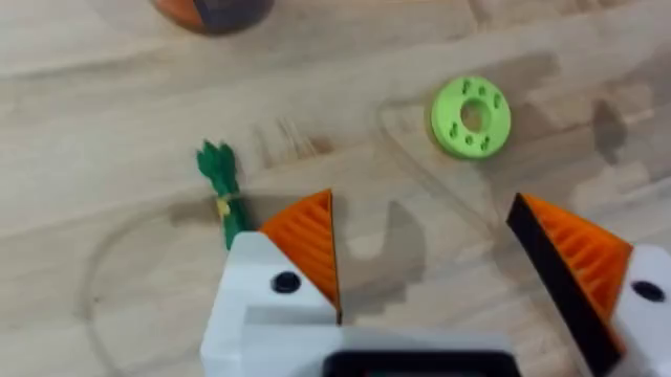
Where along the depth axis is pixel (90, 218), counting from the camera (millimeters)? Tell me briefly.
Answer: 350 mm.
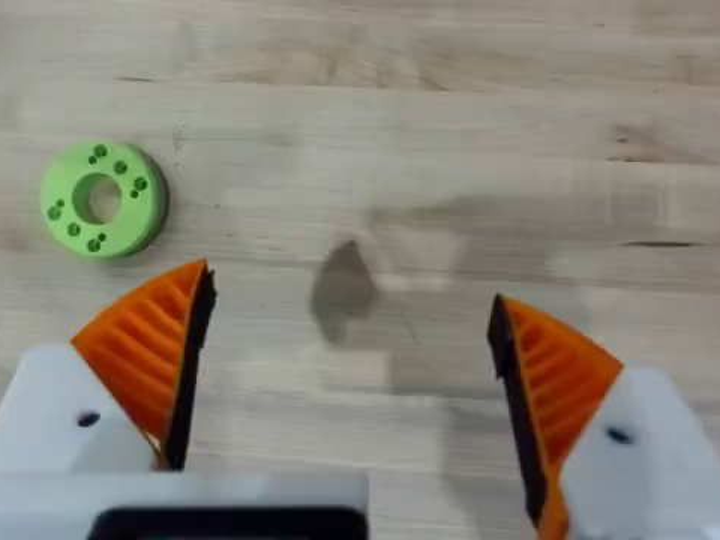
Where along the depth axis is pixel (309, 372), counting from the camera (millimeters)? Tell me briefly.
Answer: 419 mm.
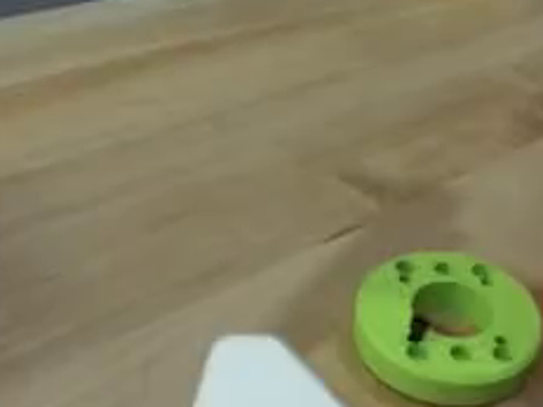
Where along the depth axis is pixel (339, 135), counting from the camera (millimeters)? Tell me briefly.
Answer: 546 mm.
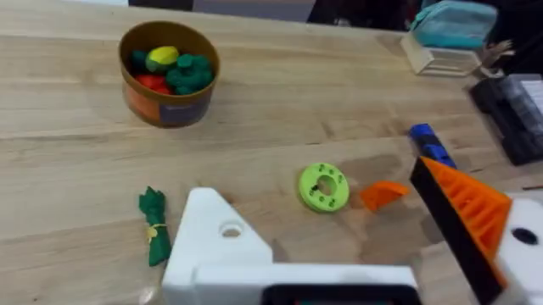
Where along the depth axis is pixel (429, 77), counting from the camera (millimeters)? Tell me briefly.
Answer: 807 mm.
